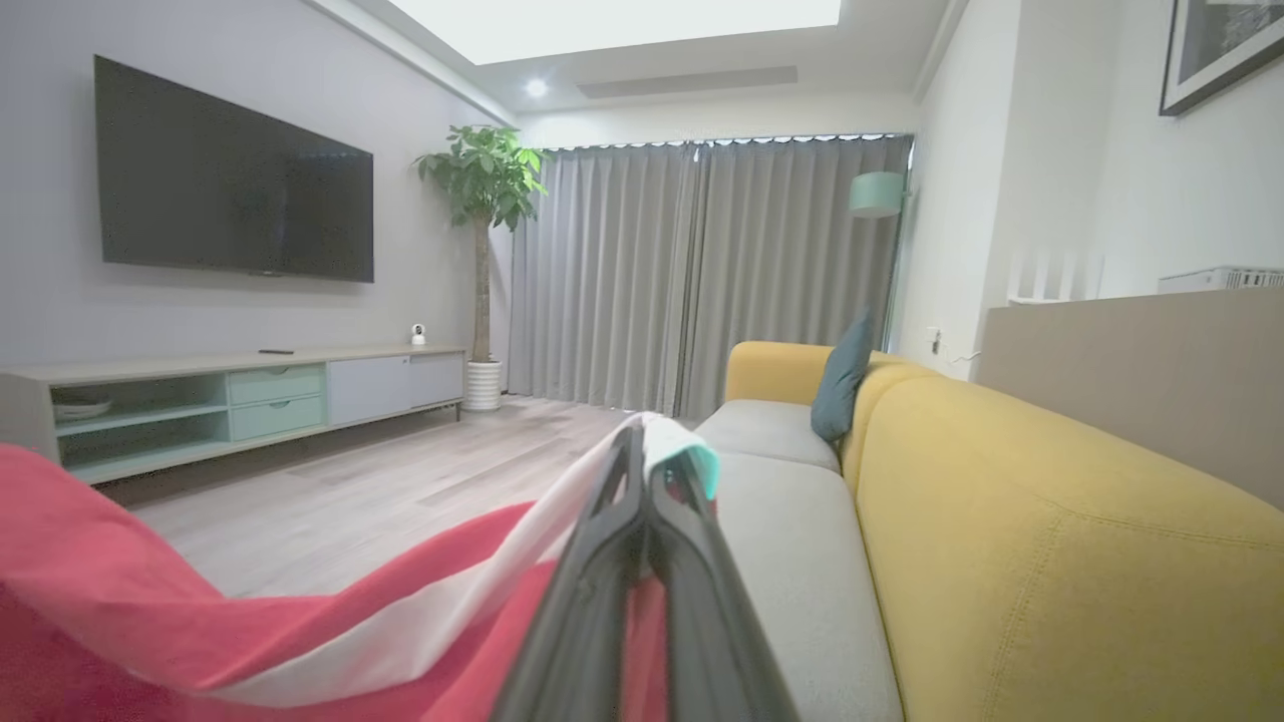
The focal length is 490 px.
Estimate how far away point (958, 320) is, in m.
1.82
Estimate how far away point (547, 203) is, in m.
4.12
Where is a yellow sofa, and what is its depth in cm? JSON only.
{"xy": [1013, 540], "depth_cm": 49.0}
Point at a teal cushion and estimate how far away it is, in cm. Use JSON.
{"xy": [844, 375], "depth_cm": 176.7}
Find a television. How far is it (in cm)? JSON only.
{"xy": [230, 186], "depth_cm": 209.8}
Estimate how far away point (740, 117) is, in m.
3.59
